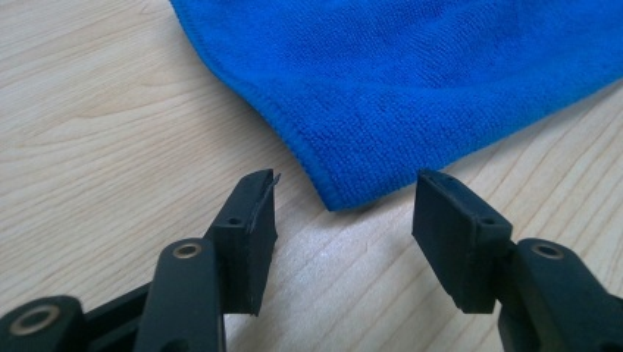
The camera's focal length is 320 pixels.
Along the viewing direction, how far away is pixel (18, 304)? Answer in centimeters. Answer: Around 10.0 centimeters
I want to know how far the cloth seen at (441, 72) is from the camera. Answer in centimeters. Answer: Around 13.8 centimeters
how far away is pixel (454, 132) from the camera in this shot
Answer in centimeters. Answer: Around 10.3 centimeters
